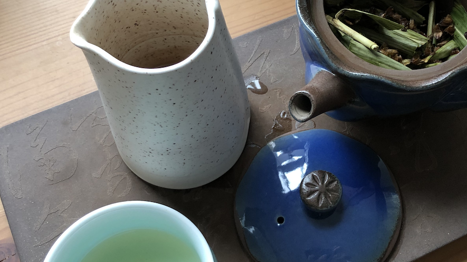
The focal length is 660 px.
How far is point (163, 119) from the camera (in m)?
0.29
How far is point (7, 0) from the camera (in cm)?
41.0
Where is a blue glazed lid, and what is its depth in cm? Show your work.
Location: (324, 216)
Edge pixels: (242, 179), (393, 241)
Span in the image = √((393 − 242)² + (241 − 179)²) = 163 px
Physical span ≈ 8.4 cm
Depth = focal length × physical span / span in the image = 660 × 8.4 / 163 = 34.0 cm
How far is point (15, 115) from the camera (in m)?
0.38
